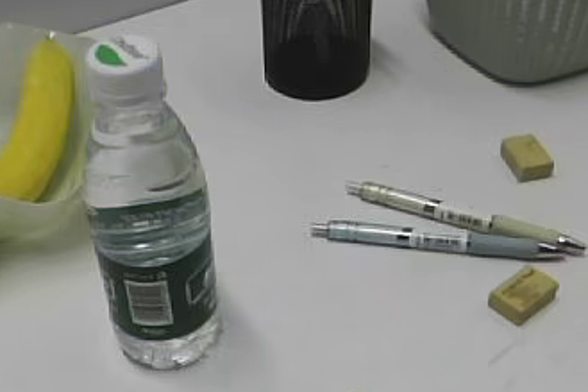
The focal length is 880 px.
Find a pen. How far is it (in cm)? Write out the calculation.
Position in the image: (370, 192)
Edges: (348, 187), (585, 248)
Span in pixels = sqrt((585 - 348)^2 + (248 - 187)^2) = 245 px
Real span ≈ 14.4 cm
Depth = focal length * real span / span in pixels = 880 * 14.4 / 245 = 51.7 cm
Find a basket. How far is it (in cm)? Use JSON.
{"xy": [538, 4], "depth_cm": 56.5}
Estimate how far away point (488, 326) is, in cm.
47.2
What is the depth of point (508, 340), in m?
0.464
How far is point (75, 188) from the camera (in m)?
0.509
